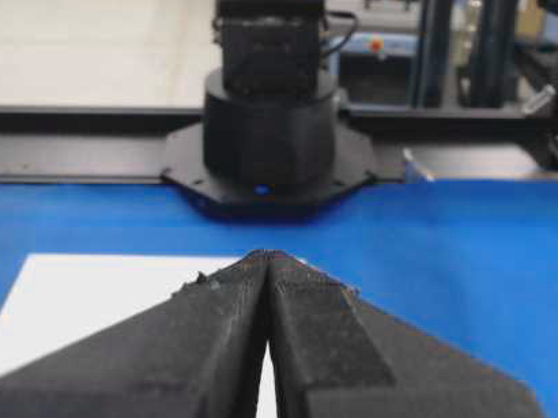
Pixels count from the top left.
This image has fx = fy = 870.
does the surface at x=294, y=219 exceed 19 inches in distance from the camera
Yep.

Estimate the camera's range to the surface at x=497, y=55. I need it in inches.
74.8 inches.

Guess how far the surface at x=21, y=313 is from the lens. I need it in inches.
4.9 inches.

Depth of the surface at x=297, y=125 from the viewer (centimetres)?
75.0 centimetres.

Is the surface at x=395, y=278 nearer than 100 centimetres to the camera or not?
Yep.

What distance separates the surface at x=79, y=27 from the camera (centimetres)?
365.7 centimetres.

